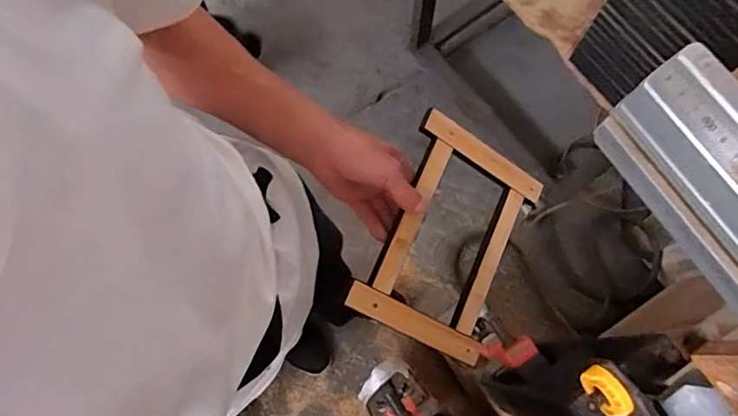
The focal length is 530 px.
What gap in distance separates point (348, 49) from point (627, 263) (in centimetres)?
113.5

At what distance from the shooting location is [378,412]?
3.795 feet

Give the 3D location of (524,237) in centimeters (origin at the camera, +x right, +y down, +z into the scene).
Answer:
(46.4, 8.7, 157.8)

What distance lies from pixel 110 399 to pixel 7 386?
0.067m

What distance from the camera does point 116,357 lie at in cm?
25.4

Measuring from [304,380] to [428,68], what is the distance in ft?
3.371

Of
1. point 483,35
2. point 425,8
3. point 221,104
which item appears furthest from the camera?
point 483,35

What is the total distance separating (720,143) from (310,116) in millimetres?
346

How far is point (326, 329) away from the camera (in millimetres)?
1500

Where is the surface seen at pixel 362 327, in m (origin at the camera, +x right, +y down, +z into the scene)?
(-0.018, 0.337, 1.495)

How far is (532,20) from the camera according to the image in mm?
950

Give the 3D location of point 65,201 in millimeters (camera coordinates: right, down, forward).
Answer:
(-124, -3, 215)

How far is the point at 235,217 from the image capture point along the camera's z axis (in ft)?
1.353

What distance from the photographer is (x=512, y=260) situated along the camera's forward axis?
154.7cm

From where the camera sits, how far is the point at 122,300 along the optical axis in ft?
0.836

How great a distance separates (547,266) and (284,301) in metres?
1.205

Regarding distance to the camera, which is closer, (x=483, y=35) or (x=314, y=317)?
(x=314, y=317)

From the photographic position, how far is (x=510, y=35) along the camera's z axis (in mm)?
1829

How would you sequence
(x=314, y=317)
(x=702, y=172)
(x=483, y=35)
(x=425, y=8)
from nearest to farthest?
(x=702, y=172), (x=425, y=8), (x=314, y=317), (x=483, y=35)

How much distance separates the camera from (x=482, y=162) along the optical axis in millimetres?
624

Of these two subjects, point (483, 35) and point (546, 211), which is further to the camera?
point (483, 35)

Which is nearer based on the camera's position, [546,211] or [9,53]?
[9,53]

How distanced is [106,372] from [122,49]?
0.169 meters
